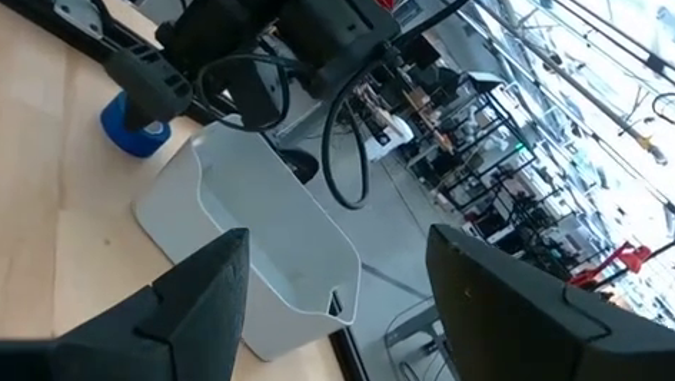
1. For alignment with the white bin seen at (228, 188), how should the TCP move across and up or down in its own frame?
7.8 cm to the left / 13.5 cm down
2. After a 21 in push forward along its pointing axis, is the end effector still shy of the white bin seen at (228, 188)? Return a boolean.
false
